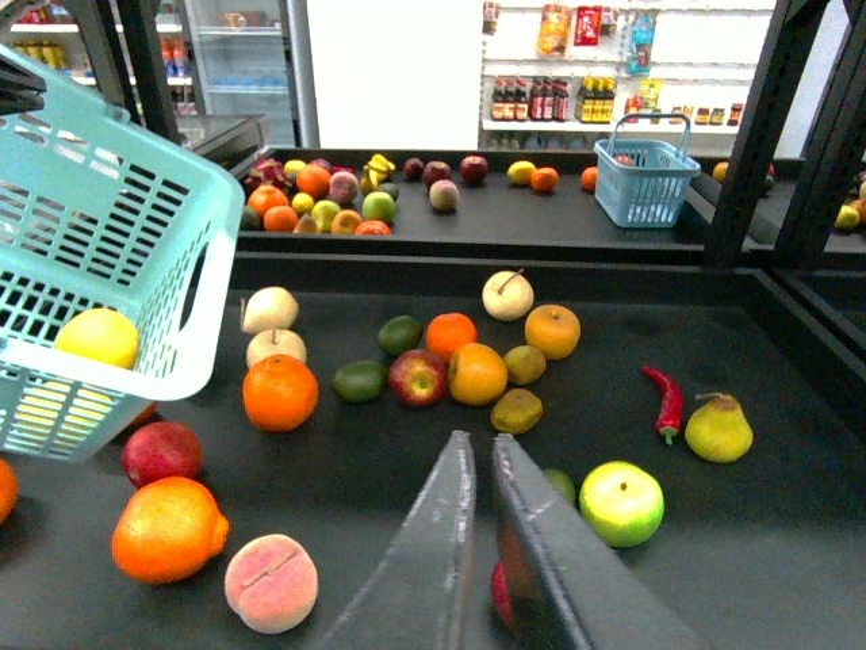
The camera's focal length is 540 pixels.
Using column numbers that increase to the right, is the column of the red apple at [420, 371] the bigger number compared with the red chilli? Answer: no
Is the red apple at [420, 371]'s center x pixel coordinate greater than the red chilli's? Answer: no
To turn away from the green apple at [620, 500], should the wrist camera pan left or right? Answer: left
